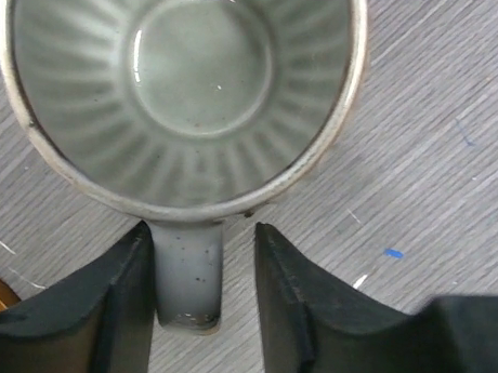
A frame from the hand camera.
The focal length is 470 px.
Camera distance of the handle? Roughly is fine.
12cm
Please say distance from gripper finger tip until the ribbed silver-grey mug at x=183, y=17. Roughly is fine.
7cm
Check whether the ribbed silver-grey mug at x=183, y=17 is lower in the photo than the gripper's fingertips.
no
